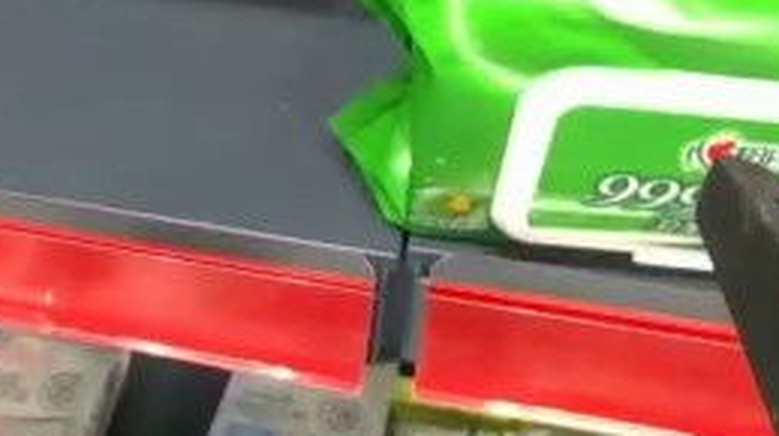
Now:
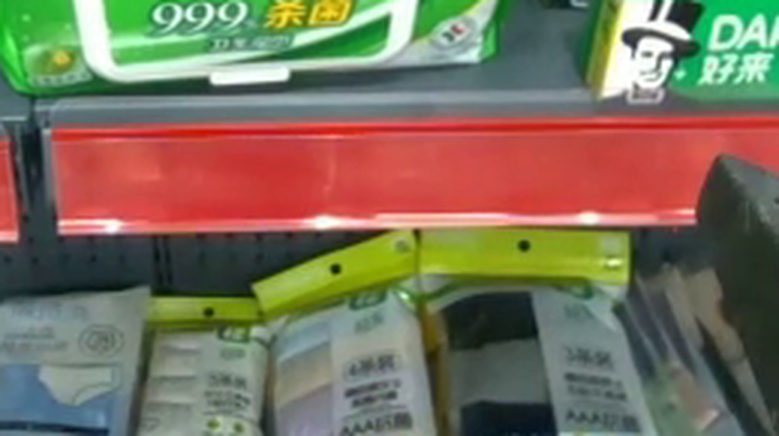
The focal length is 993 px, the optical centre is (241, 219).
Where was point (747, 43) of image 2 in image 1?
out of view
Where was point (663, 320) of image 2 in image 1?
out of view
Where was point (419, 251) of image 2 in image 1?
hidden
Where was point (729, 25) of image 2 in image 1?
out of view
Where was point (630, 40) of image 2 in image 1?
out of view
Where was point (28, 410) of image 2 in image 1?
out of view
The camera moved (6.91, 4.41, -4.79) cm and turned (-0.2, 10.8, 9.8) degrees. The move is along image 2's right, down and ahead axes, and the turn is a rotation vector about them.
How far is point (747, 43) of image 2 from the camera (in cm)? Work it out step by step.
Same point in image 1: out of view, so can't triangulate
Depth ≈ 33.4 cm
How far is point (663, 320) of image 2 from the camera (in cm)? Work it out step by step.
Same point in image 1: out of view, so can't triangulate
Depth ≈ 74.8 cm
